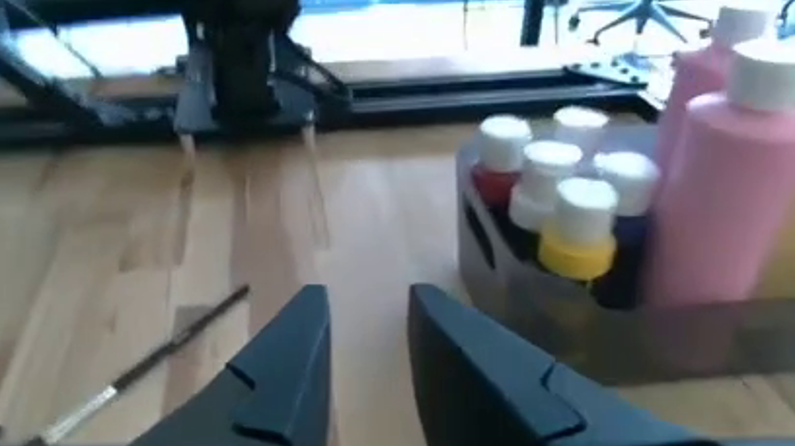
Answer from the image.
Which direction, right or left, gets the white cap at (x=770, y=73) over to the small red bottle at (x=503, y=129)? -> left
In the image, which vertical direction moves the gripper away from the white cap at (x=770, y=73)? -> down
